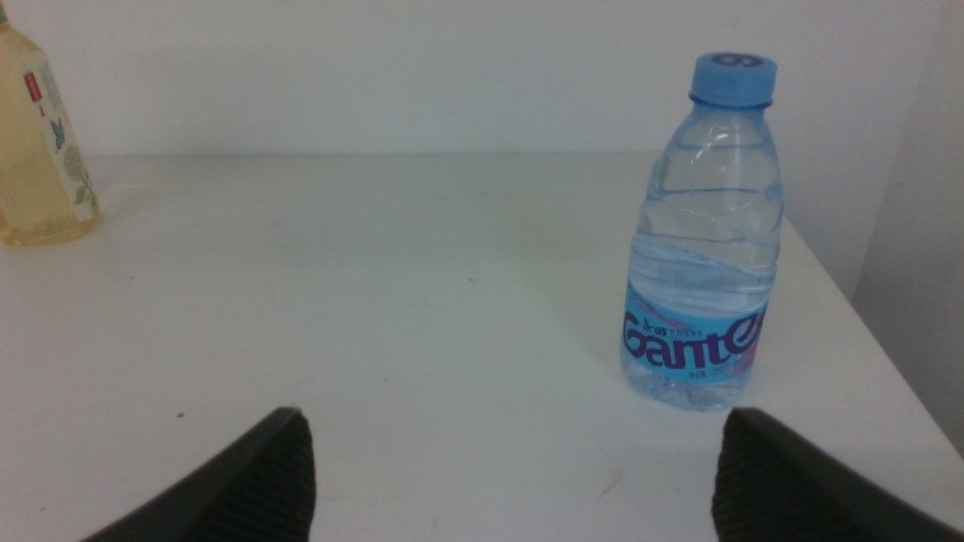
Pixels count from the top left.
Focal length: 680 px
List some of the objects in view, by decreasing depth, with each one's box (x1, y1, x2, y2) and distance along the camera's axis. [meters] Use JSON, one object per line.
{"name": "yellow liquid bottle", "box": [0, 3, 99, 245], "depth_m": 0.478}
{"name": "clear plastic water bottle", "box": [621, 53, 783, 411], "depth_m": 0.292}

